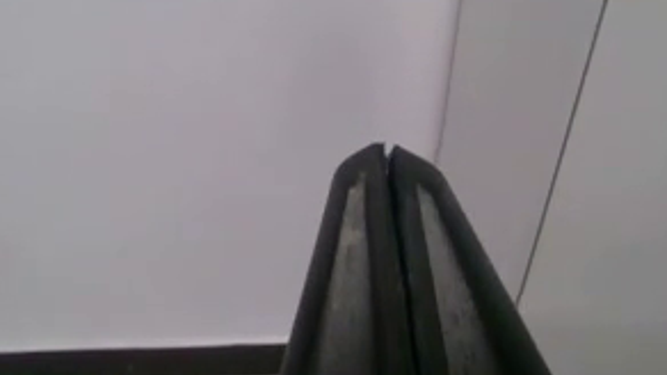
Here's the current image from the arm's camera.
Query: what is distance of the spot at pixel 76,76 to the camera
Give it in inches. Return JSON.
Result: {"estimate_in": 27.3}
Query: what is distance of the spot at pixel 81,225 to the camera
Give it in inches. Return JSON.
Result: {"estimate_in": 32.2}
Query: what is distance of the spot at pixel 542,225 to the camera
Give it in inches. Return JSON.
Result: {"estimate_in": 19.4}
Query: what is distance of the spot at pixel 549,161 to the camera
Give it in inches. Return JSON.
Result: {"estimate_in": 18.4}
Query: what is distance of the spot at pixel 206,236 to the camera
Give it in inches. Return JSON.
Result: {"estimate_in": 33.3}
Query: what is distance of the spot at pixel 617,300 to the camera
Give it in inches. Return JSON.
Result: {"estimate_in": 22.0}
